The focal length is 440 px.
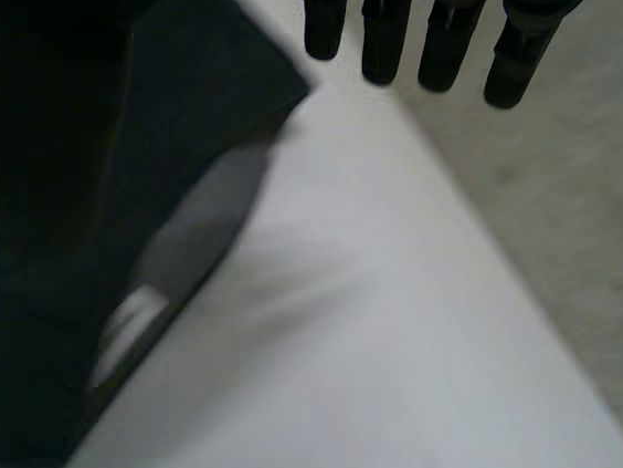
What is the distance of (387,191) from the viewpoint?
521 millimetres

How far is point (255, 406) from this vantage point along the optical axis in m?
0.253

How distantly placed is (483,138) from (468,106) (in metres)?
0.053

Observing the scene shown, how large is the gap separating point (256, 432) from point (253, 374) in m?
0.033

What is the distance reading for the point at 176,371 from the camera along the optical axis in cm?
23.9

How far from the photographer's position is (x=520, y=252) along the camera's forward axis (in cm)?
63.1

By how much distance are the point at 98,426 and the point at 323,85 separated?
0.463 m

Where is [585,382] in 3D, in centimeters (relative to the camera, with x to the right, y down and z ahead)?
(37.3, 20.1, 59.5)

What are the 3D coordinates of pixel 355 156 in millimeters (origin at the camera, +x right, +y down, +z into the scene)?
(51, -91, 510)

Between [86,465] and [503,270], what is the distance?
1.857ft

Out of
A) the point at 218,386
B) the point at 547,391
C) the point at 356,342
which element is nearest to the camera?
the point at 218,386

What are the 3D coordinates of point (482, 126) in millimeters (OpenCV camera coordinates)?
(251, -158, 637)

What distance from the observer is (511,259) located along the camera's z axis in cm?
63.8

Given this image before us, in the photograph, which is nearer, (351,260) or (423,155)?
(351,260)

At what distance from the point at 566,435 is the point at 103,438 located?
49.9 centimetres

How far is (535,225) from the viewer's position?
61.3 cm

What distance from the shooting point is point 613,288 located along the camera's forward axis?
56.6 cm

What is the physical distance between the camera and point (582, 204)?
0.571 meters

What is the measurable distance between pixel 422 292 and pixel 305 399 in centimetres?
21.7

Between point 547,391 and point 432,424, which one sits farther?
point 547,391

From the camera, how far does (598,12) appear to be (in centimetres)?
52.7

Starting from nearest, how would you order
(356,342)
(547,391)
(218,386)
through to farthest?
(218,386) < (356,342) < (547,391)

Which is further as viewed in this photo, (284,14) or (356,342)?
(284,14)
